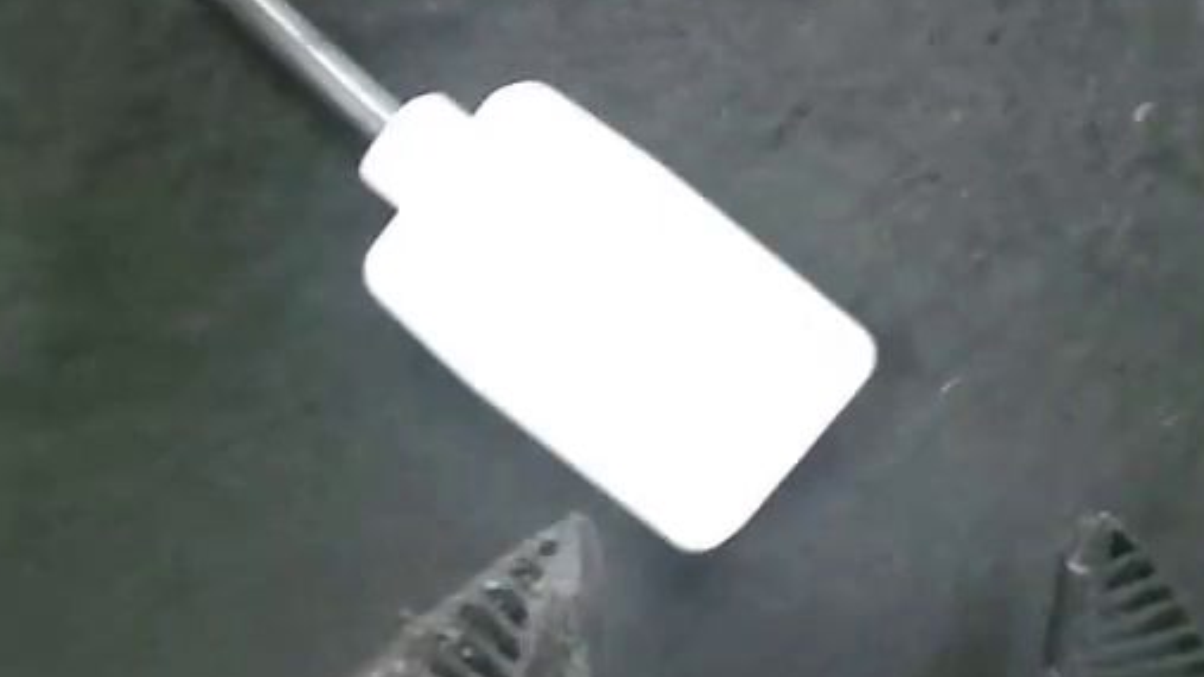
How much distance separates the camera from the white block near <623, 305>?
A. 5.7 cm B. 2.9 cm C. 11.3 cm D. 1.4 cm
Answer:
C
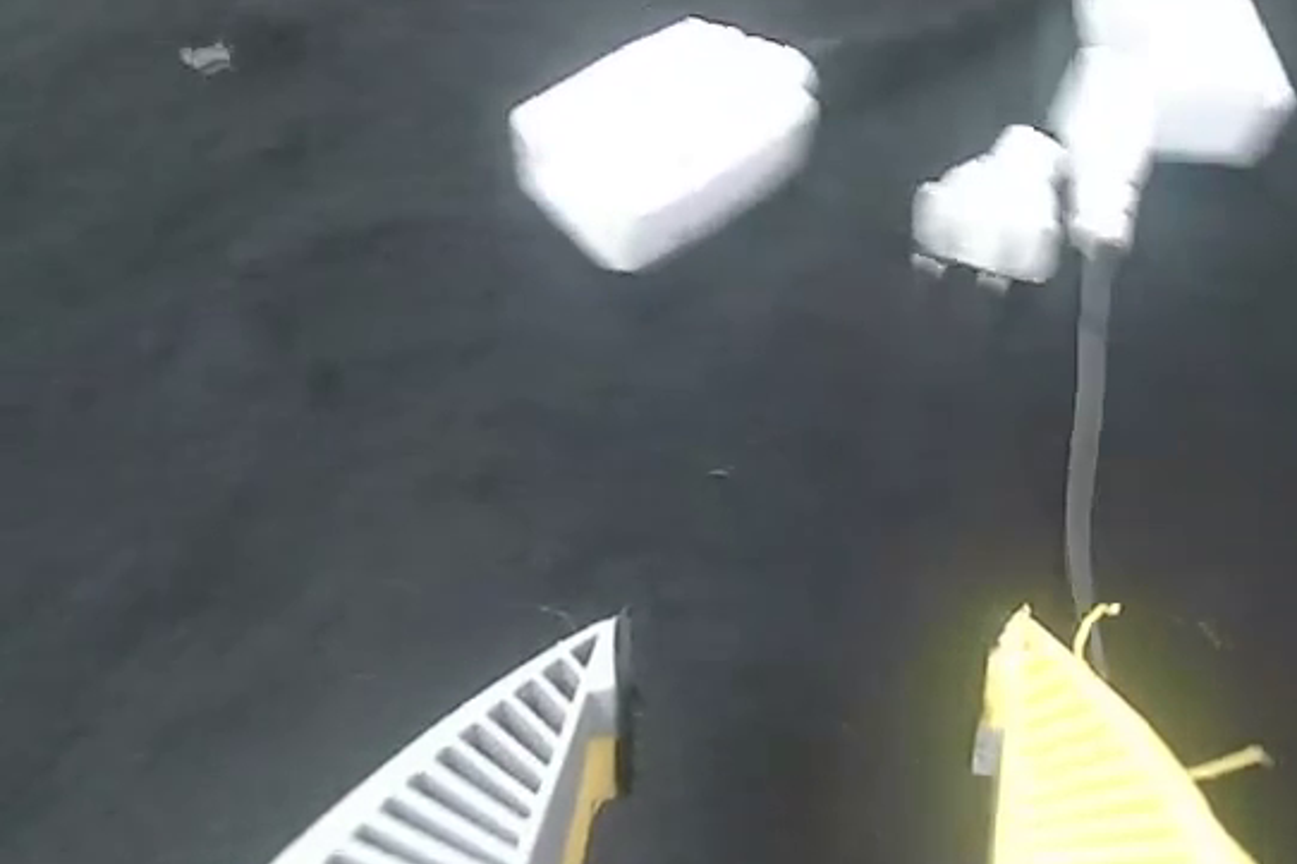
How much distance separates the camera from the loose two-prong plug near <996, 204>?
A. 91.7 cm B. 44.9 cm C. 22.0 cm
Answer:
C
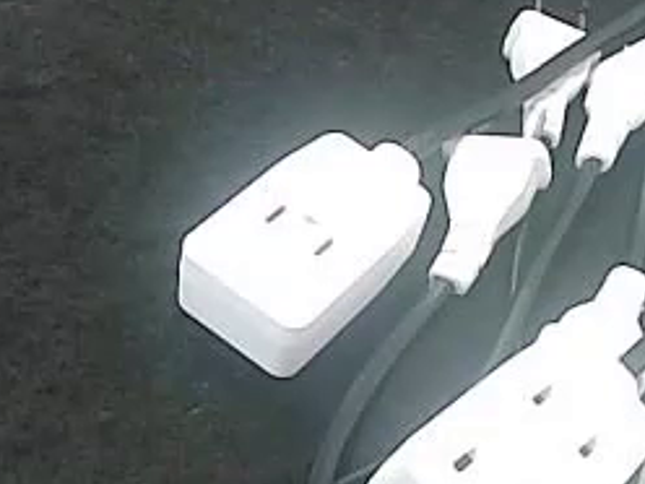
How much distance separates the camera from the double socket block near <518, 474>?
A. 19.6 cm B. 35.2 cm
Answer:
A
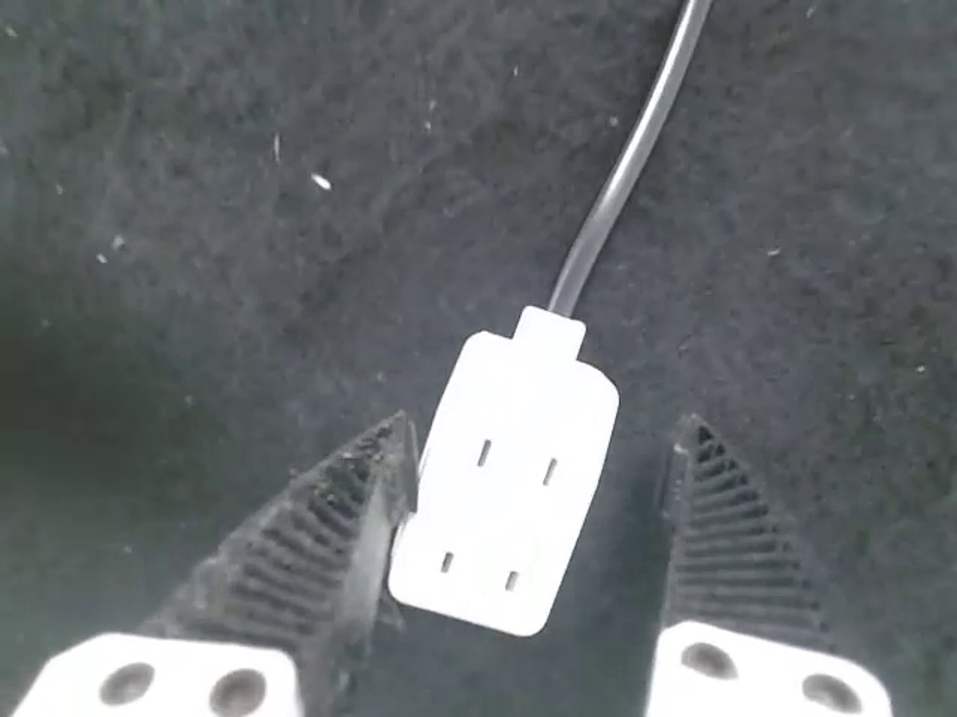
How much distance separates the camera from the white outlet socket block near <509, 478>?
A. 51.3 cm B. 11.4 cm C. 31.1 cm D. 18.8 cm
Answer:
B
